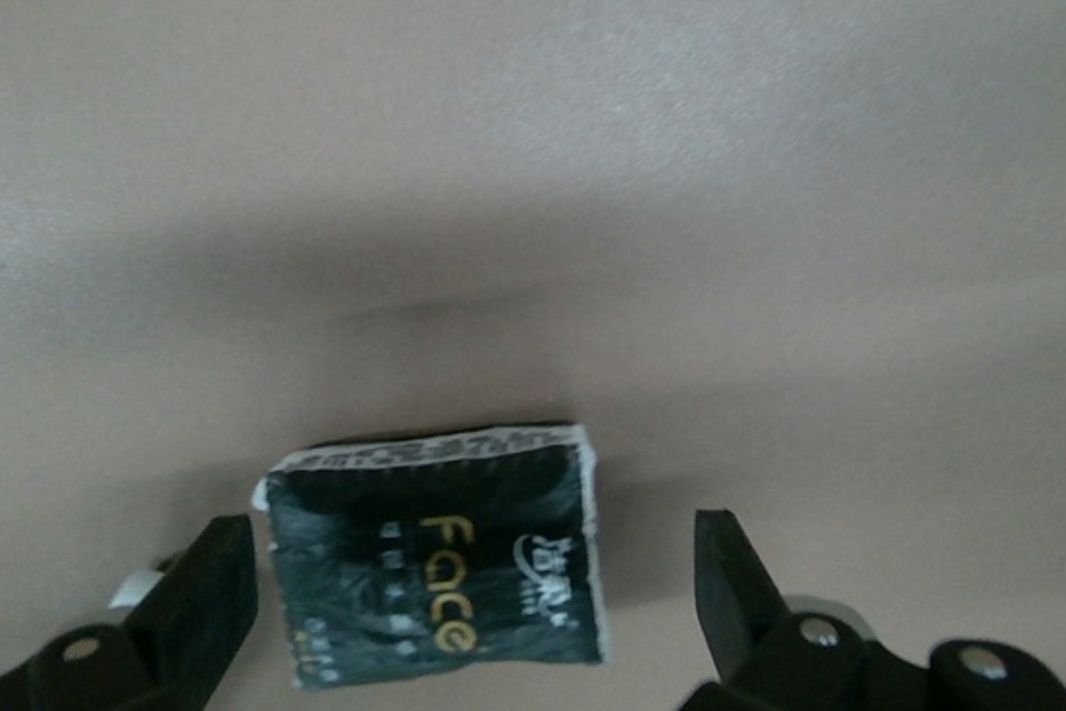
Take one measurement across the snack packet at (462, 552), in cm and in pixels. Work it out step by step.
Actual span ~ 7.0 cm
Edge pixels: (275, 570), (594, 540)
Span in the image = sqrt((594 - 275)**2 + (570 - 540)**2) = 320 px
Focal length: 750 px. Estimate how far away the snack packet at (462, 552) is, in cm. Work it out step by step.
Distance = focal length * actual span / span in the image = 750 * 7.0 / 320 = 16.4 cm
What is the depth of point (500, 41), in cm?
17.8
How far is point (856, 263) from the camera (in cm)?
18.4
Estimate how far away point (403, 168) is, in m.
0.18
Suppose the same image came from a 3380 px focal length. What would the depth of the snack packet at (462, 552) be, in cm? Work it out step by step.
Distance = focal length * actual span / span in the image = 3380 * 7.0 / 320 = 73.9 cm
